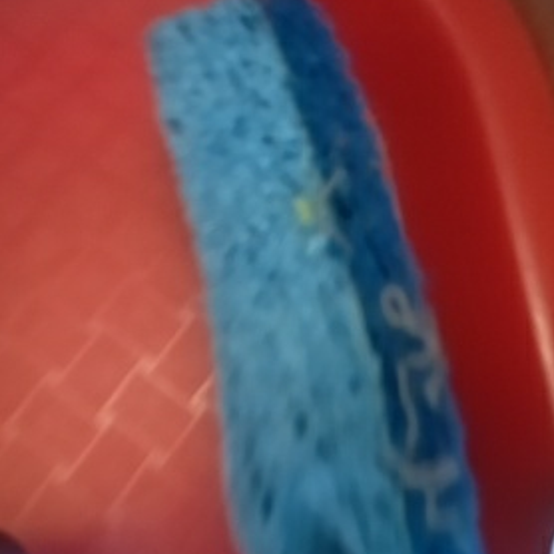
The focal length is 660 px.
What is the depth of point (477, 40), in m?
0.078
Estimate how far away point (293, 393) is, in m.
0.058
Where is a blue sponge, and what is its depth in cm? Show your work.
Location: (325, 349)
Opposite edges: (217, 358), (427, 311)
Size in the image = sqrt((427 - 217)^2 + (358 - 311)^2) = 215 px
Actual size ≈ 1.9 cm
Distance = focal length * actual size / size in the image = 660 * 1.9 / 215 = 5.8 cm
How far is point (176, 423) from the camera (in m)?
0.083
